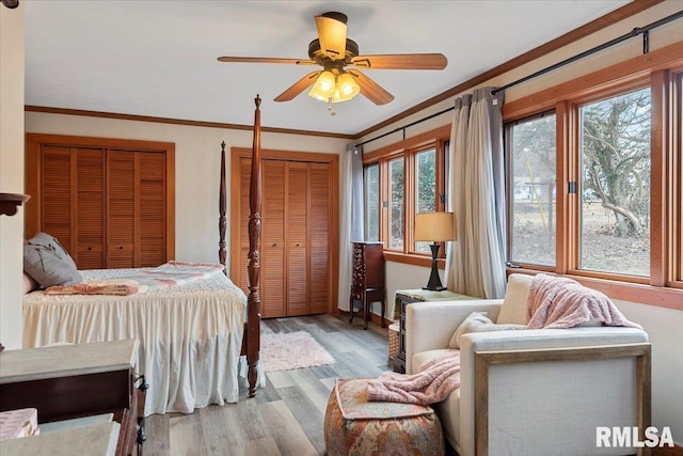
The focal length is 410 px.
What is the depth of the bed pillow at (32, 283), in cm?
277.8
